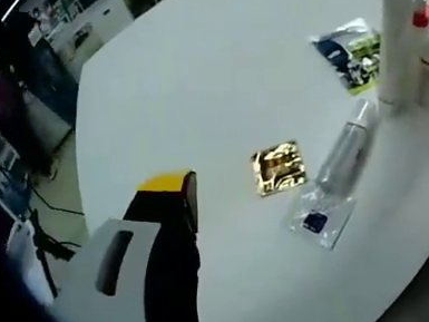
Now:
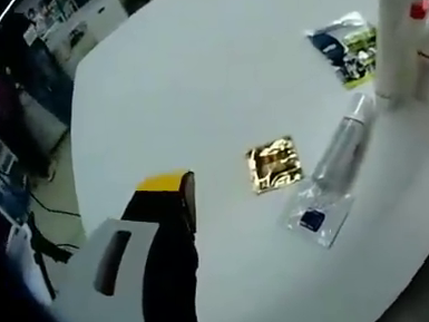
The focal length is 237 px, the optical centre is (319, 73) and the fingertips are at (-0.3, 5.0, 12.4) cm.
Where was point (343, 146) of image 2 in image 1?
[346, 151]
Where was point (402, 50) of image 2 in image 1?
[405, 58]
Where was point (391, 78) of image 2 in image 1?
[394, 84]
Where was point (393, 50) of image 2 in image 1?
[396, 59]
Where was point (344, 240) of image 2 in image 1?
[346, 242]
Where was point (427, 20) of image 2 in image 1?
out of view
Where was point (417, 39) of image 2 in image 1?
[419, 47]
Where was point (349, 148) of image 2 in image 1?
[351, 153]
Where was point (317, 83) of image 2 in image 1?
[321, 88]
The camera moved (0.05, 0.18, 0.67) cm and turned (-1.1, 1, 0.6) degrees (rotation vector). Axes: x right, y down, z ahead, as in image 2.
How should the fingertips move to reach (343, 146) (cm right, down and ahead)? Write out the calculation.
Match in image 1: (346, 151)
Lens distortion: small
Without the rotation = (346, 151) rotated by (1.1, -1, -0.6) degrees = (342, 146)
Disparity in x = 342 - 343 = -1 px, too small to triangulate
Estimated depth ~ 24.3 cm
Right of the camera ~ 2.6 cm
Down from the camera ~ 7.8 cm
From the fingertips = (right, down, depth) - fingertips = (2.6, 7.8, 24.3) - (-0.3, 5.0, 12.4) = (2.9, 2.8, 11.9) cm
Is that point where the fingertips would close? no
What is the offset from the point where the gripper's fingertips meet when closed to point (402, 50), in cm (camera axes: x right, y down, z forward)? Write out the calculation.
Match in image 1: (405, 58)
Lens distortion: small
Without the rotation = (405, 58) rotated by (1.1, -1, -0.6) degrees = (400, 53)
Disparity in y = 53 - 50 = 3 px, too small to triangulate
Estimated depth ~ 22.9 cm
Right of the camera ~ 8.5 cm
Down from the camera ~ -2.3 cm
From the fingertips = (right, down, depth) - fingertips = (8.5, -2.3, 22.9) - (-0.3, 5.0, 12.4) = (8.8, -7.3, 10.5) cm
Is that point where the fingertips would close? no
